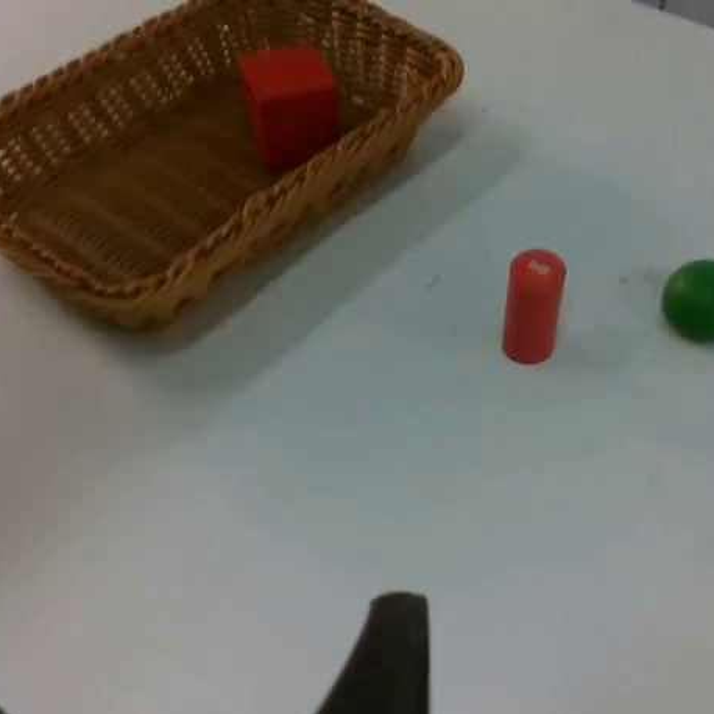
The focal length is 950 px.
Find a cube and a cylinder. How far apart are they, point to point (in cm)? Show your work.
Cube: pixel (290, 86), depth ~ 57.1 cm
Cylinder: pixel (537, 279), depth ~ 47.4 cm
Gap in the image plane ~ 18.5 cm
Depth gap = 57.1 - 47.4 = 9.7 cm
Distance = sqrt(gap in the image plane**2 + depth gap**2) = sqrt(18.5**2 + 9.7**2) = 20.9 cm
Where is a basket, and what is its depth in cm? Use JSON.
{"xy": [114, 175], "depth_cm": 60.7}
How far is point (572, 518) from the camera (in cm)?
45.5
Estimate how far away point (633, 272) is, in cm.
56.5
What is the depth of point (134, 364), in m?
0.519
